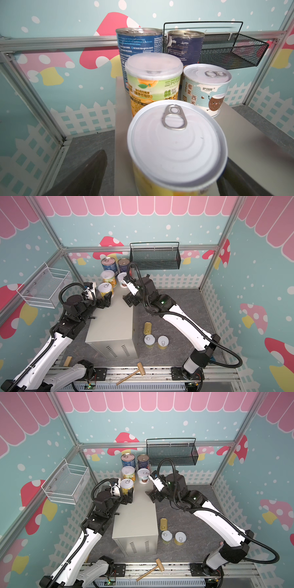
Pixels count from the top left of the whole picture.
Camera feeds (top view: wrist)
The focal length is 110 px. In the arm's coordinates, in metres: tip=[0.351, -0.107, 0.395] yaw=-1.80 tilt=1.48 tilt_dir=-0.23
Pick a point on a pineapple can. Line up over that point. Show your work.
Pineapple can: at (176, 145)
Going straight down, the gripper lands at: (158, 157)
Gap right in the picture ≈ 0.013 m
Gap up in the picture ≈ -0.004 m
Picture right, in the arm's axes = (cos(yaw), sin(yaw)) = (cos(-1.80), sin(-1.80)) = (-0.227, -0.974)
Picture up, in the arm's axes = (-sin(yaw), cos(yaw)) = (0.974, -0.227)
Move = gap right × picture right + gap up × picture up = 0.013 × (-0.227, -0.974) + (-0.004) × (0.974, -0.227) = (-0.007, -0.012) m
Goal = tip + move = (0.351, -0.107) + (-0.007, -0.012) = (0.344, -0.119) m
Length of the move = √((-0.007)² + (-0.012)²) = 0.014 m
Already lined up (within 0.02 m)? 0.014 < 0.02, so yes
